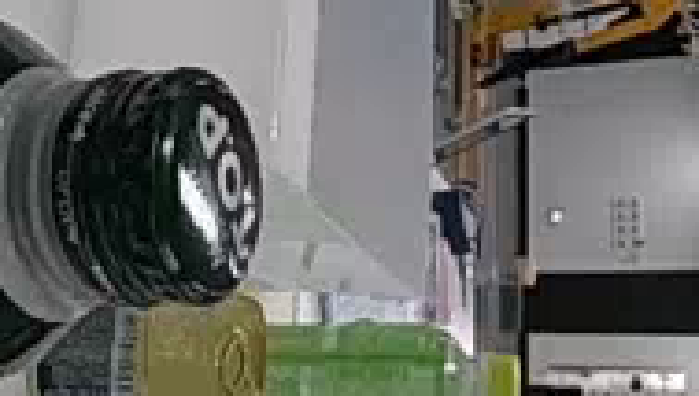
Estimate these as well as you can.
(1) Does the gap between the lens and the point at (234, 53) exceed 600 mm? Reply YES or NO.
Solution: NO
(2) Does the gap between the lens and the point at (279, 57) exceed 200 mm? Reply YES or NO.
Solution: YES
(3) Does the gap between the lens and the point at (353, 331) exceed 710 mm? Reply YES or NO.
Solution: NO
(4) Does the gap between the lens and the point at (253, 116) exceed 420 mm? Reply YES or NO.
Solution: NO
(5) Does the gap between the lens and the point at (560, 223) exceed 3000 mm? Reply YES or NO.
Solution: YES
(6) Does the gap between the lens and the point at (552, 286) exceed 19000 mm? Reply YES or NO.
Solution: NO
